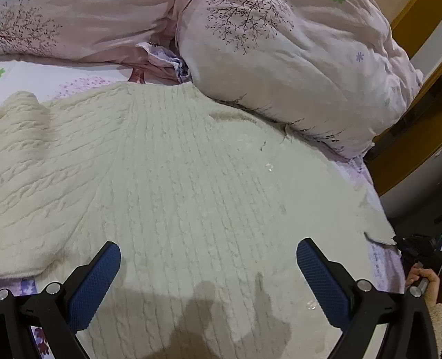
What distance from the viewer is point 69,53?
18.1 centimetres

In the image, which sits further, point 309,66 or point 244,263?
point 309,66

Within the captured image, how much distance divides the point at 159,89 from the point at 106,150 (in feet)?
0.401

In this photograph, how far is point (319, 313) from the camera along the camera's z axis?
182mm

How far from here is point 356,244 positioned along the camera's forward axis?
0.311m

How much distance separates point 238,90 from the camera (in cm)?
28.6

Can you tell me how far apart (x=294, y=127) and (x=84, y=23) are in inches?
14.71

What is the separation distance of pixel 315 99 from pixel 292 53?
87 mm

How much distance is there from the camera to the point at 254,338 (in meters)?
0.134

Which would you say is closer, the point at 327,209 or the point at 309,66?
the point at 309,66

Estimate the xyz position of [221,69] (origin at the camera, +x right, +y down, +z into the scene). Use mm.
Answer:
(2, -147, 259)

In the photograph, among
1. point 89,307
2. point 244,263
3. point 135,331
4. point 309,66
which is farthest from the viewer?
point 309,66

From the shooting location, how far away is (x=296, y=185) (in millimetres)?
286

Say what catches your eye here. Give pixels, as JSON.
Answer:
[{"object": "cream cable-knit cardigan", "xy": [175, 181]}]

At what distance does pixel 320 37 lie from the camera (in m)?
0.232

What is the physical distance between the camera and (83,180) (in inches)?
5.44

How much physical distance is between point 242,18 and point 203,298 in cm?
30.0

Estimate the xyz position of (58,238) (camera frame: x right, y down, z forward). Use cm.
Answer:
(-10.0, 3.7, 9.9)
